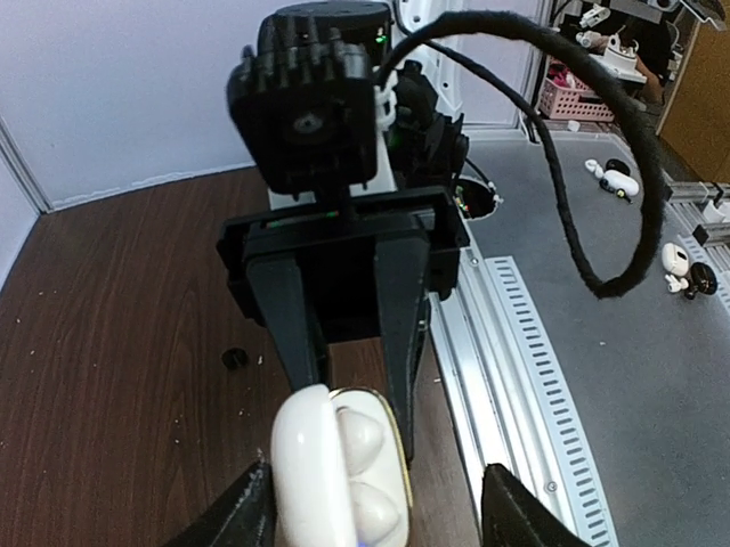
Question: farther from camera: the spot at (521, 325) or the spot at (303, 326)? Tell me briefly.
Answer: I think the spot at (521, 325).

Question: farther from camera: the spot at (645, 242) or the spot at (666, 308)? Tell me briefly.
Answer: I think the spot at (666, 308).

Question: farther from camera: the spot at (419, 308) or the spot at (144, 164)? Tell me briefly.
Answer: I think the spot at (144, 164).

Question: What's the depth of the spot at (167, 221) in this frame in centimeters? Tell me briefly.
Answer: Close to 52.9 cm.

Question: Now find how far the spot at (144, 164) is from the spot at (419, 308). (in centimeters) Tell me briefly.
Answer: Close to 70.7 cm.

